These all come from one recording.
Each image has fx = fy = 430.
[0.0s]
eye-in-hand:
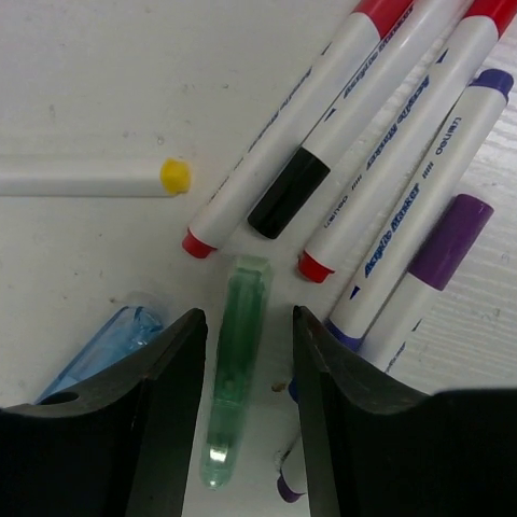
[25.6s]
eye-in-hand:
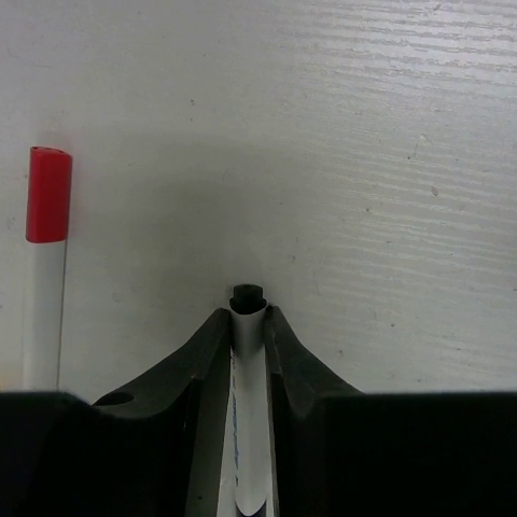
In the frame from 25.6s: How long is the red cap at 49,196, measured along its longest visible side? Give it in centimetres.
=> 3.1 centimetres end to end.
